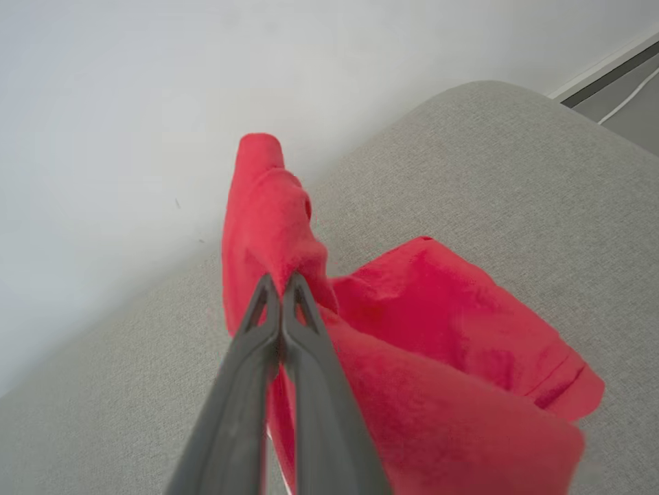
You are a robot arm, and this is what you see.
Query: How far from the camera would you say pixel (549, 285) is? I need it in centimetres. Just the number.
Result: 25.2
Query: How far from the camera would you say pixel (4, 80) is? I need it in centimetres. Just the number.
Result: 30.1
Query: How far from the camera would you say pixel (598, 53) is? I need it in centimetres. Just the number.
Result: 59.9
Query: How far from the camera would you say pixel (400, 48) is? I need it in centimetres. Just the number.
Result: 45.6
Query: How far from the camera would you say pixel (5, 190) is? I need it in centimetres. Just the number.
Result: 37.9
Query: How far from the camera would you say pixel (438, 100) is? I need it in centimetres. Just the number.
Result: 39.3
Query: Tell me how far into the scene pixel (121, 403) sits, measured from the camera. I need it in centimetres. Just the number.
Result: 33.9
